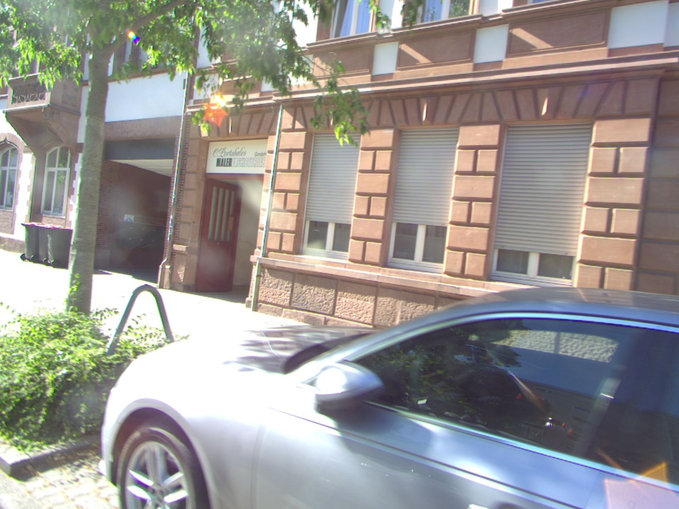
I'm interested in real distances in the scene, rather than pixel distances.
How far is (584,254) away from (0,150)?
19.4 meters

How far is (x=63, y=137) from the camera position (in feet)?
45.0

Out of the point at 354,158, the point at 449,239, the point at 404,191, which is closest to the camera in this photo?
the point at 449,239

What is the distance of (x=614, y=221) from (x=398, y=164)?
3.44 meters

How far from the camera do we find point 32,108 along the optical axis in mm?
13722

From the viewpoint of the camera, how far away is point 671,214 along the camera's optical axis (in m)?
5.47

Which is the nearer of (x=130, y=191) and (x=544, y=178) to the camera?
(x=544, y=178)

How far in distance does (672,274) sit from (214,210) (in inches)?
370

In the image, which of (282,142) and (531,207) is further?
(282,142)

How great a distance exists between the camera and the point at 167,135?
11391 millimetres

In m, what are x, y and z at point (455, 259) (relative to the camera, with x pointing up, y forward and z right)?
(-0.07, 6.92, 1.79)

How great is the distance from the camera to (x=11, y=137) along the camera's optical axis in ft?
53.9

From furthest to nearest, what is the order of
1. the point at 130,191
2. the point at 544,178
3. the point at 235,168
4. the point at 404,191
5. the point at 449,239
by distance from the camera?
the point at 130,191 → the point at 235,168 → the point at 404,191 → the point at 449,239 → the point at 544,178

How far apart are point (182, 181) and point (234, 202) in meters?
1.35

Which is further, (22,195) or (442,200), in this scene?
(22,195)

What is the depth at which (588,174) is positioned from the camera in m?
6.12

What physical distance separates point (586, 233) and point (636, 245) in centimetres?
59

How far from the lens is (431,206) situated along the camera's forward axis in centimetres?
742

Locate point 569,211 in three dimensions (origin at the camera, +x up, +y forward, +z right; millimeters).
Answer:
(574, 6201, 3228)

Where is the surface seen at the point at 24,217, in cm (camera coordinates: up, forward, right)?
(117, 1564, -1028)

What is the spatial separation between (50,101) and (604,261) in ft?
46.9

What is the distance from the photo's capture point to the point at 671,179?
217 inches

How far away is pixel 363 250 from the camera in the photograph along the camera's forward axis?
788 cm
